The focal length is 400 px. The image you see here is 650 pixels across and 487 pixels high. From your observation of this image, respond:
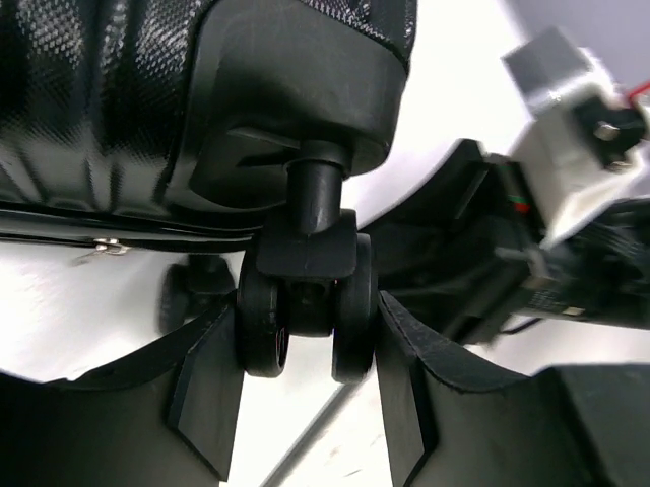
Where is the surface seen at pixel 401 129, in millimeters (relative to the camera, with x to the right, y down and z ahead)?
(81, -115, 415)

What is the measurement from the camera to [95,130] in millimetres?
95

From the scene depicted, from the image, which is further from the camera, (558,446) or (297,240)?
(297,240)

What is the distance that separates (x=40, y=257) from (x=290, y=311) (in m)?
0.217

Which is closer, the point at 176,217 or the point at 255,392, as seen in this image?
the point at 176,217

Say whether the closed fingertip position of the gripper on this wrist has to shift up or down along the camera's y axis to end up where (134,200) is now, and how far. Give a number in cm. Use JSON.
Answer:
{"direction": "up", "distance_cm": 2.9}

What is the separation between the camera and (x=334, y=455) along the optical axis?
342 millimetres

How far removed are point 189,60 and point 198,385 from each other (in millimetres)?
71

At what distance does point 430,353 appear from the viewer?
0.278ft

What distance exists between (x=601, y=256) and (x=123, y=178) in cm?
22.0

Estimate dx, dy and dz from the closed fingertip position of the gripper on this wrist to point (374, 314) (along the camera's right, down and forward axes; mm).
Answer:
(21, 6, -27)

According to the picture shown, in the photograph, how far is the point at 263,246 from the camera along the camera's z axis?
11.9 cm

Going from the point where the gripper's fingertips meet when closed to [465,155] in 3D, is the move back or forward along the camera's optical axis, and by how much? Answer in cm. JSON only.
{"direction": "forward", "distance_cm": 5.4}

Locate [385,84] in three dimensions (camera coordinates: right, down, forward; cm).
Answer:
(1.8, -4.4, 11.3)

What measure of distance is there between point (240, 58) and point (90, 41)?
0.103 ft

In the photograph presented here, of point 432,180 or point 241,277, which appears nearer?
point 241,277

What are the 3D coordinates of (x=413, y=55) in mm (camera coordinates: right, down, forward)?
(98, -200, 434)

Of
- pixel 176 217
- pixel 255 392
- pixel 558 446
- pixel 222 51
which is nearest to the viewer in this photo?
pixel 558 446

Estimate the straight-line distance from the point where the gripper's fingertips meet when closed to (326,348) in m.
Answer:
0.214

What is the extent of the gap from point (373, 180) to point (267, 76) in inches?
11.81

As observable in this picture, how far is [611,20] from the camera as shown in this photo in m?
0.512

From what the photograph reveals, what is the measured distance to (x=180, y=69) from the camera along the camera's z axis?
9.2 centimetres

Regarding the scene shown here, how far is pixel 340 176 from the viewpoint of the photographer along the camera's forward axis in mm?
122

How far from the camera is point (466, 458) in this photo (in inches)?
2.38

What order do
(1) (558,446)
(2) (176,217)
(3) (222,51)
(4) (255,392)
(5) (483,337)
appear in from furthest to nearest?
1. (4) (255,392)
2. (5) (483,337)
3. (2) (176,217)
4. (3) (222,51)
5. (1) (558,446)

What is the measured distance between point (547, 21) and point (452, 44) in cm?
19.9

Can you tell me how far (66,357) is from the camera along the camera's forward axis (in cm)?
26.0
